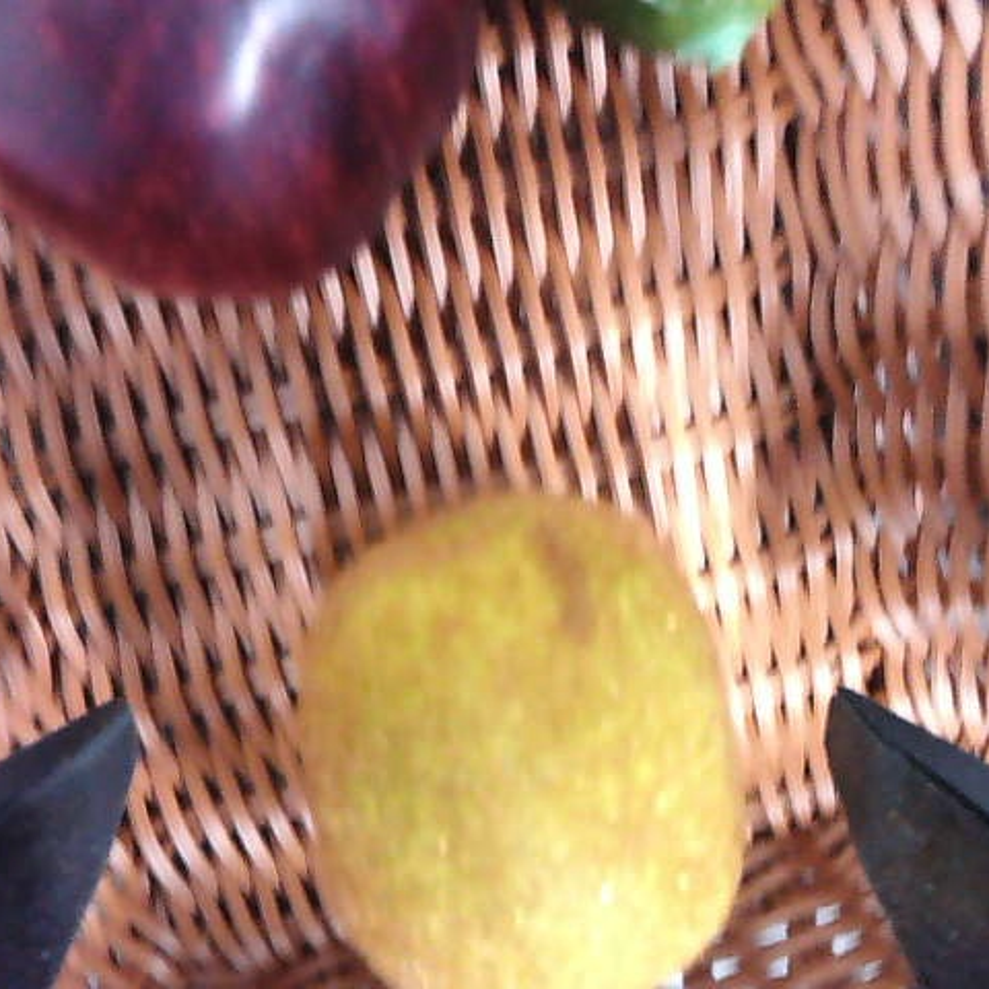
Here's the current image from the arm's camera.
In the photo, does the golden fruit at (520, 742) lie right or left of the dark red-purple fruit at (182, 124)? right
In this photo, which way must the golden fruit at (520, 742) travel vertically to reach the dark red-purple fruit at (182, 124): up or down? up
